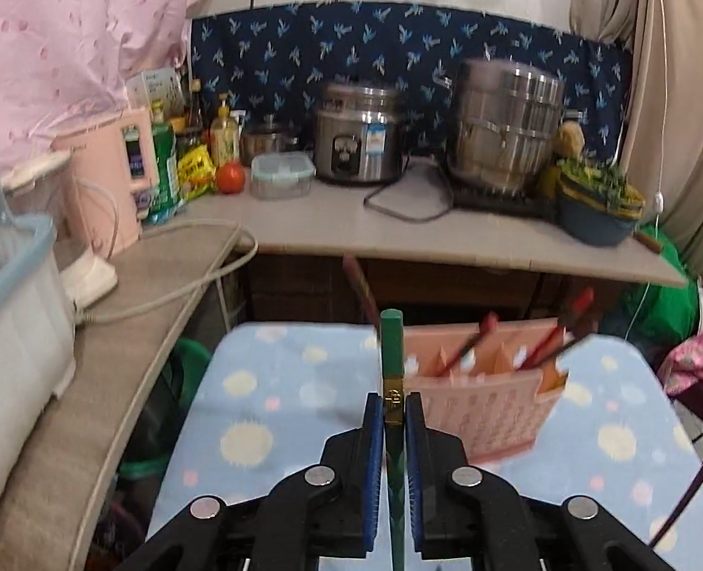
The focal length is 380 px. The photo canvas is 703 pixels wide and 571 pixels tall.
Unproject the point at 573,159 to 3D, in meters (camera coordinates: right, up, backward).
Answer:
(0.611, 0.365, -0.875)

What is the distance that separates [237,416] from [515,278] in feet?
2.26

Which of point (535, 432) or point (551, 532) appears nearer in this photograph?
point (551, 532)

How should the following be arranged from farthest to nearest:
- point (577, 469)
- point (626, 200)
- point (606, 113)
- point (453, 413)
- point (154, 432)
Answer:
1. point (606, 113)
2. point (626, 200)
3. point (154, 432)
4. point (577, 469)
5. point (453, 413)

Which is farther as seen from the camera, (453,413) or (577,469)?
(577,469)

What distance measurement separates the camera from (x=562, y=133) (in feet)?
2.77

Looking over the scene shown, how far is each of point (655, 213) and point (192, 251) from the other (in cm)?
114.4

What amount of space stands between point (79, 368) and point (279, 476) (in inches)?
11.27

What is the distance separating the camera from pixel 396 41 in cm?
94.6

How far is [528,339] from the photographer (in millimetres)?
345

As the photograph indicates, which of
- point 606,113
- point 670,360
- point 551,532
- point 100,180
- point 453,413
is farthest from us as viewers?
point 606,113

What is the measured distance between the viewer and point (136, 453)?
0.51 metres

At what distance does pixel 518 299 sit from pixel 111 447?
89.0 centimetres

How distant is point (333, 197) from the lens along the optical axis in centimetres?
88.5

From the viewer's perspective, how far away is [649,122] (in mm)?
823

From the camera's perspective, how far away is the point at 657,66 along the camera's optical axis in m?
0.72

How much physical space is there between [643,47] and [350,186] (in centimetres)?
104.6

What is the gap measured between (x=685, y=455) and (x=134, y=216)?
0.99 m

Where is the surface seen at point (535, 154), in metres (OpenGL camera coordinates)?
(0.428, 0.319, -0.773)

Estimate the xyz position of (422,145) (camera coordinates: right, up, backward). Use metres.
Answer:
(0.228, 0.469, -1.175)

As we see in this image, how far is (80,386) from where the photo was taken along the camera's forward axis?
1.146 feet

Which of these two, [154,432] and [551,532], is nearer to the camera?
[551,532]

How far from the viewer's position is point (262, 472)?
1.166 feet
